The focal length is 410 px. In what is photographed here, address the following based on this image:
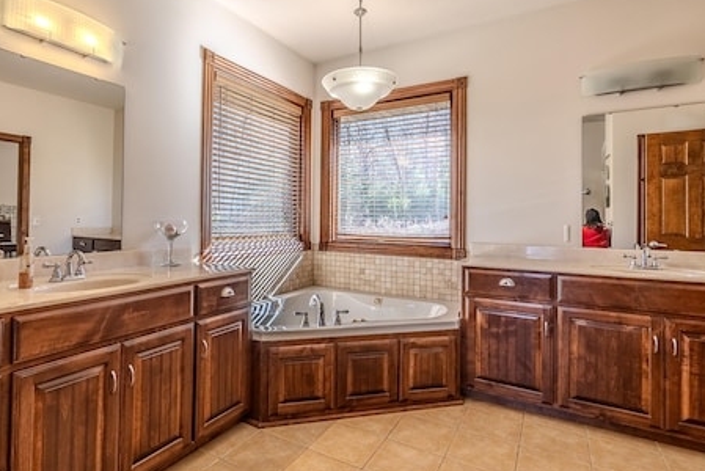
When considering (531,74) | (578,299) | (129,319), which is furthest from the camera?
(531,74)

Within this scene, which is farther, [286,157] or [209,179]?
[286,157]

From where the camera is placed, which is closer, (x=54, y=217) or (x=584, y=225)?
(x=54, y=217)

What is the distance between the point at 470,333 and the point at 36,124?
9.35ft

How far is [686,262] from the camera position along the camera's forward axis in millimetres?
2836

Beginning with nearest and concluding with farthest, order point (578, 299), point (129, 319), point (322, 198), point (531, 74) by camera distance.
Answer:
point (129, 319)
point (578, 299)
point (531, 74)
point (322, 198)

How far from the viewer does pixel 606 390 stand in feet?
8.50

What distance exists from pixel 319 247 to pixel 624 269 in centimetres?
235

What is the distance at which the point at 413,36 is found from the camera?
3.46 m

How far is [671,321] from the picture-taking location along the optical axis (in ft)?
7.98

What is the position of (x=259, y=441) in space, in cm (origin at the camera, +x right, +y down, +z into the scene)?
(-53, 114, 231)

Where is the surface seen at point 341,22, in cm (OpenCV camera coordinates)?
(-10, -168, 315)

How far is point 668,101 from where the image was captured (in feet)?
9.37

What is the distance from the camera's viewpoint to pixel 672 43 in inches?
112

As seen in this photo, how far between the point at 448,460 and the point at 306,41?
3.22 metres

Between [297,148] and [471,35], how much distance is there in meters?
1.75

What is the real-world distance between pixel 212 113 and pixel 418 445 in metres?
2.47

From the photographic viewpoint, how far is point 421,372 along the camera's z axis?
282cm

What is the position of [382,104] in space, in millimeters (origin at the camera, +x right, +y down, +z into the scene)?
(247, -1183, 3663)

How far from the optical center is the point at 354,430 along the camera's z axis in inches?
98.2

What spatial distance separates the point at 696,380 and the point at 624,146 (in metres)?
1.48

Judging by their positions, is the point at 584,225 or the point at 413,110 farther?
the point at 413,110

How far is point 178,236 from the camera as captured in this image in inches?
100
